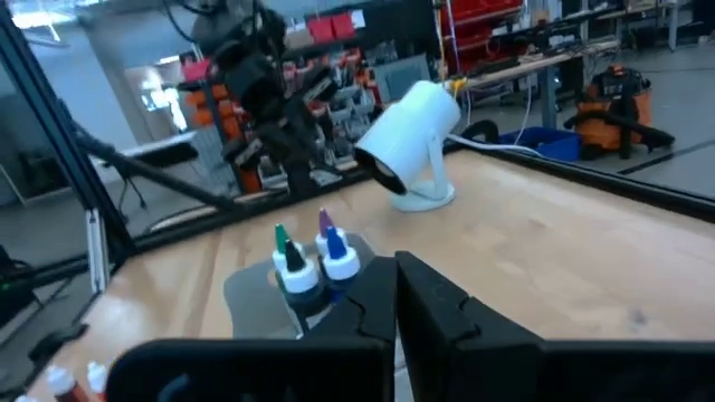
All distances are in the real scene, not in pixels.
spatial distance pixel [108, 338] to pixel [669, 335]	22.2 inches
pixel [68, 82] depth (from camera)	168.9 inches
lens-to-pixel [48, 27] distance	161.3 inches
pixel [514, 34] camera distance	138.4 inches
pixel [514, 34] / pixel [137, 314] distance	156.2 inches
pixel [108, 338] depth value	17.3 inches
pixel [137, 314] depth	18.7 inches
